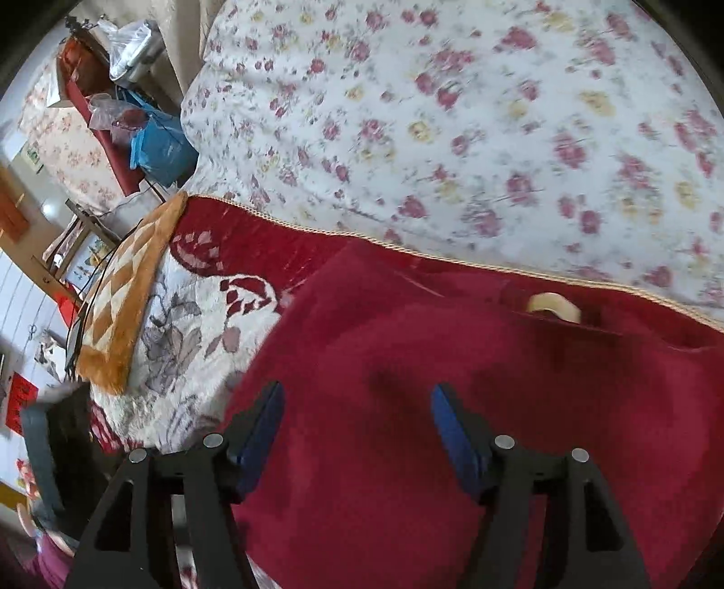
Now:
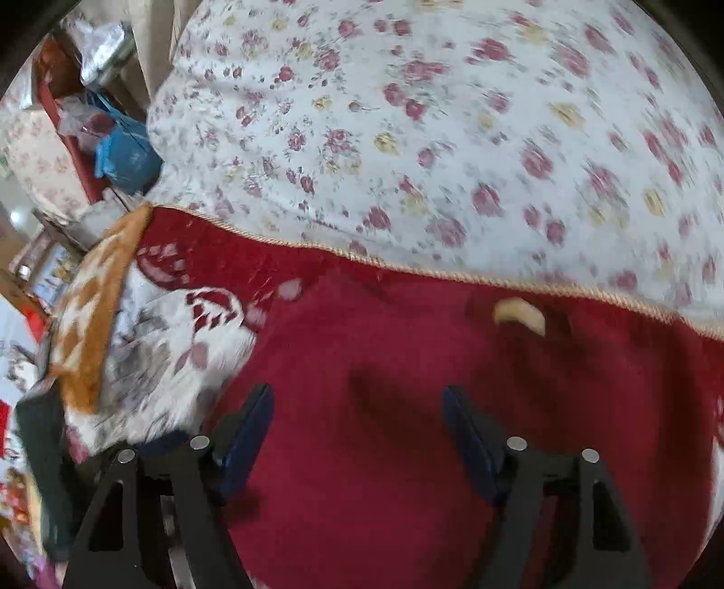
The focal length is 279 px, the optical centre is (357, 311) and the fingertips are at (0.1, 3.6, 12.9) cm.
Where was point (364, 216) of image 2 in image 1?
[400, 205]
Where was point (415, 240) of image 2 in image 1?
[450, 230]
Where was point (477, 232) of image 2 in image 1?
[512, 222]
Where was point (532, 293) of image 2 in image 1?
[567, 286]
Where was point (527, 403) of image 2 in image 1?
[554, 397]
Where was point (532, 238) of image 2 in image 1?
[566, 230]
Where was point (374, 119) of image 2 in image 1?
[407, 109]
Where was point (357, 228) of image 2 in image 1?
[393, 217]
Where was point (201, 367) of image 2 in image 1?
[232, 351]
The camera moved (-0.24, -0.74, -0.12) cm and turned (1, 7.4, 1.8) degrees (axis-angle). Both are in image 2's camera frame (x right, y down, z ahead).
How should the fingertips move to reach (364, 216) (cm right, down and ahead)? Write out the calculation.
In image 1: (400, 205)
Lens distortion: small
Without the rotation = (400, 205) rotated by (-1, -7.4, -1.8) degrees = (360, 211)
Parallax in y = 211 - 216 = -5 px, too small to triangulate
Estimated depth ≈ 28.1 cm
Right of the camera ≈ 0.8 cm
Down from the camera ≈ -10.0 cm
Offset = (right, down, depth) - fingertips = (0.8, -10.0, 28.1) - (0.1, 3.6, 12.9) = (0.7, -13.6, 15.2) cm
Would the fingertips close on that exact spot? no
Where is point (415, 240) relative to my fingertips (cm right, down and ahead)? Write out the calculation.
In image 1: (450, 230)
Lens distortion: small
Without the rotation = (450, 230) rotated by (-1, -7.4, -1.8) degrees = (409, 236)
Parallax in x = 409 - 415 = -6 px, too small to triangulate
Estimated depth ≈ 26.7 cm
Right of the camera ≈ 5.8 cm
Down from the camera ≈ -7.1 cm
Offset = (right, down, depth) - fingertips = (5.8, -7.1, 26.7) - (0.1, 3.6, 12.9) = (5.7, -10.7, 13.8) cm
Would the fingertips close on that exact spot? no
